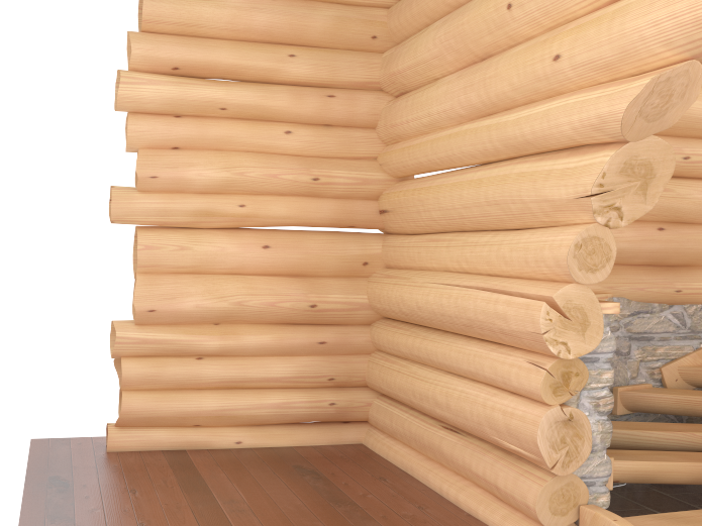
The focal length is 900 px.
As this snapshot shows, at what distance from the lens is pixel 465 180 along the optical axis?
21.8 ft

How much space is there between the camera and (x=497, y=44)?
629 centimetres

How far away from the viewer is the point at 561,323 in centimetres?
542

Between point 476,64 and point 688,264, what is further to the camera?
point 688,264

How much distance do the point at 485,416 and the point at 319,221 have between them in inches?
113

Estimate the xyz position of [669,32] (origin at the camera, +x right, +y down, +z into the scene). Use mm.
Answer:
(1531, -1109, 4417)

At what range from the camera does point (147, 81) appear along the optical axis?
7575 mm

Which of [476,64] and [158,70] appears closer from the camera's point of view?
[476,64]

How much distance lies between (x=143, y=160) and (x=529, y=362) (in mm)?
3833

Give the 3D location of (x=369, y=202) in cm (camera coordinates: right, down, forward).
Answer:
(17, -56, 837)

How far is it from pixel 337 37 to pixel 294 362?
297cm

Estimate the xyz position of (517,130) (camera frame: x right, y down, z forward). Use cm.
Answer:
(107, -85, 583)

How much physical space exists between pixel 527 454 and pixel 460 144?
92.9 inches

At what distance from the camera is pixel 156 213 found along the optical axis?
25.3ft

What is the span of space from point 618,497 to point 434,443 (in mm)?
1404

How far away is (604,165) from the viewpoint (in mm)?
5061

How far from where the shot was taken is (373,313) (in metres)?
8.28

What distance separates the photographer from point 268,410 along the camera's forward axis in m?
8.04

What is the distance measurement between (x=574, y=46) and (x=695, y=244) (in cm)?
268

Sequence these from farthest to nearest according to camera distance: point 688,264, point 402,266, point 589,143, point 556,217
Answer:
1. point 402,266
2. point 688,264
3. point 556,217
4. point 589,143

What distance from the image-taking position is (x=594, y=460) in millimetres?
5603

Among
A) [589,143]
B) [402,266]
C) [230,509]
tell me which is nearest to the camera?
[589,143]

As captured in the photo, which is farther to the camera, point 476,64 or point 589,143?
point 476,64
